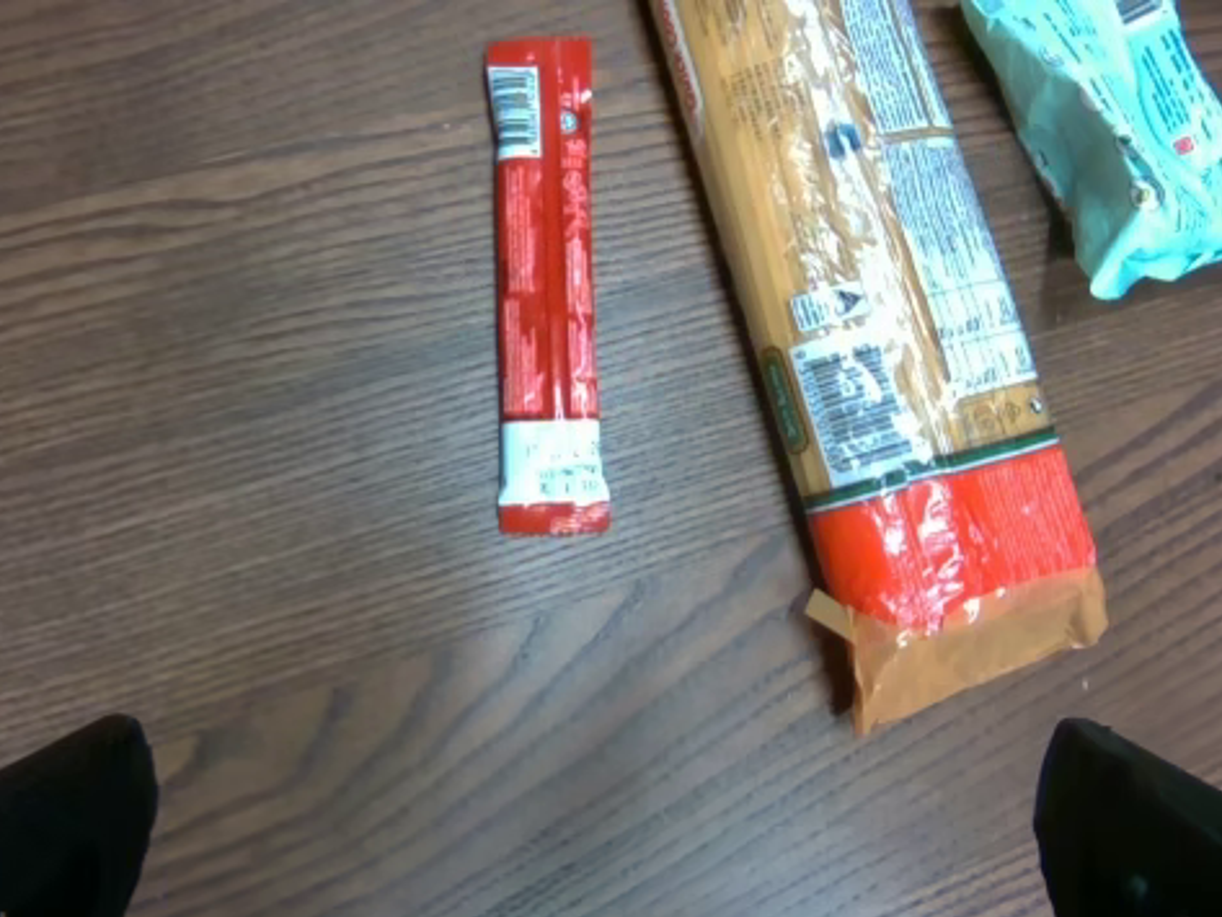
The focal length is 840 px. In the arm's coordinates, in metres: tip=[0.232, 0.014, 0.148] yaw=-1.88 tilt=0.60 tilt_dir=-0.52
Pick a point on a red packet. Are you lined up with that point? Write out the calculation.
Red packet: pixel (556, 494)
Going straight down, the gripper lands at: (503, 646)
Gap right in the image: about 0.014 m
Gap up in the image: about 0.044 m
Image right, in the arm's axes = (cos(yaw), sin(yaw)) = (cos(-1.88), sin(-1.88)) = (-0.304, -0.953)
Image up, in the arm's axes = (-sin(yaw), cos(yaw)) = (0.953, -0.304)
Move = gap right * image right + gap up * image up = 0.014 * (-0.304, -0.953) + 0.044 * (0.953, -0.304) = (0.038, -0.027) m
Goal = tip + move = (0.232, 0.014) + (0.038, -0.027) = (0.270, -0.013) m
Distance to move = sqrt(0.038^2 + (-0.027)^2) = 0.047 m
Lined up (within 0.02 m)? 0.047 >= 0.02, so no
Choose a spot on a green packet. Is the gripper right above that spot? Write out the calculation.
Green packet: pixel (1117, 112)
Going straight down, the gripper lands at: (503, 646)
Gap right in the image: about 0.191 m
Gap up in the image: about 0.170 m
Image right, in the arm's axes = (cos(yaw), sin(yaw)) = (cos(-1.88), sin(-1.88)) = (-0.304, -0.953)
Image up, in the arm's axes = (-sin(yaw), cos(yaw)) = (0.953, -0.304)
Move = gap right * image right + gap up * image up = 0.191 * (-0.304, -0.953) + 0.170 * (0.953, -0.304) = (0.104, -0.234) m
Goal = tip + move = (0.232, 0.014) + (0.104, -0.234) = (0.336, -0.220) m
Distance to move = sqrt(0.104^2 + (-0.234)^2) = 0.256 m
Lined up (within 0.02 m)? 0.256 >= 0.02, so no
